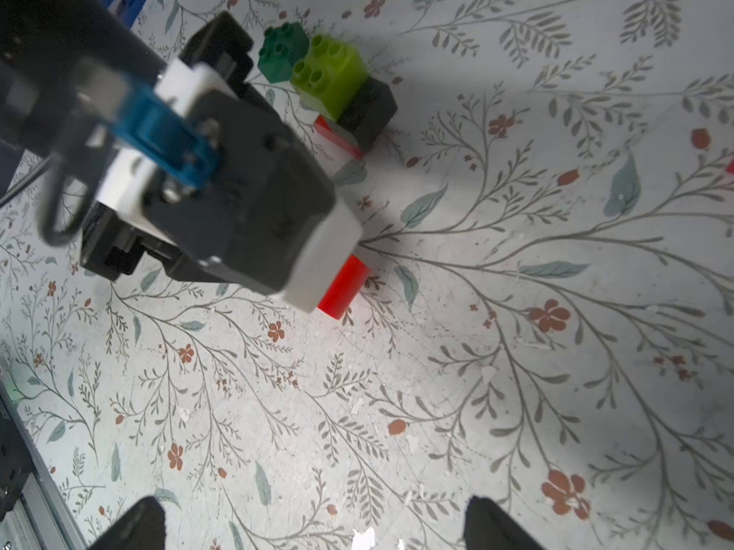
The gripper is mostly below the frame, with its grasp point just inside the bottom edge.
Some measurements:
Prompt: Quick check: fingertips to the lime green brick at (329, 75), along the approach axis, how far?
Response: 17.6 cm

